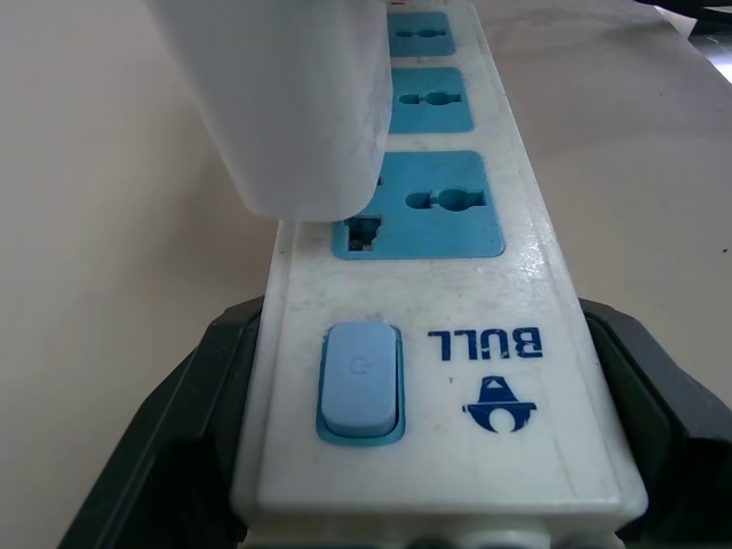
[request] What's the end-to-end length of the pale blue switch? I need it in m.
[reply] 0.017 meters
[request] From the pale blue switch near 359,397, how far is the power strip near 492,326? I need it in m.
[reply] 0.025 meters
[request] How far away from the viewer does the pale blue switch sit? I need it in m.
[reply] 0.063 meters
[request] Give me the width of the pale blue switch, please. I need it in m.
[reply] 0.011 meters
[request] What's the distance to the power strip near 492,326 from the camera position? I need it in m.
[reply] 0.072 meters
